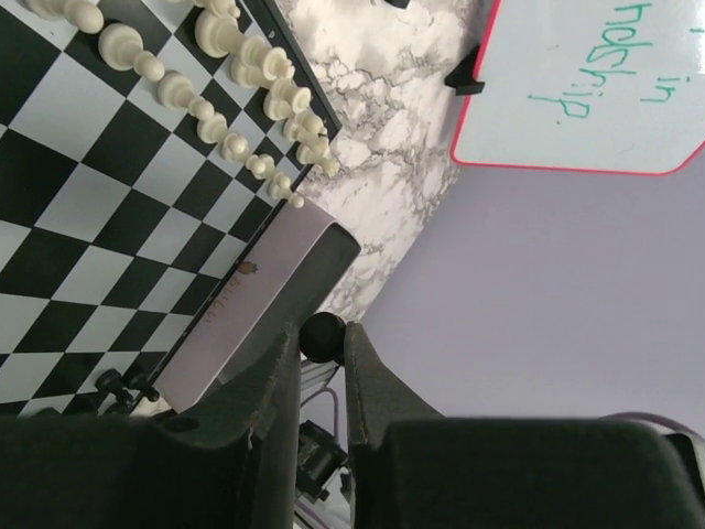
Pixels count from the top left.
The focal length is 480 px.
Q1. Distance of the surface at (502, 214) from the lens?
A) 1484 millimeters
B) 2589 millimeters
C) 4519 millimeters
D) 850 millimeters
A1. D

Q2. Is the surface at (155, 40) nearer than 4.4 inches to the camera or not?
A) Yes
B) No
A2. B

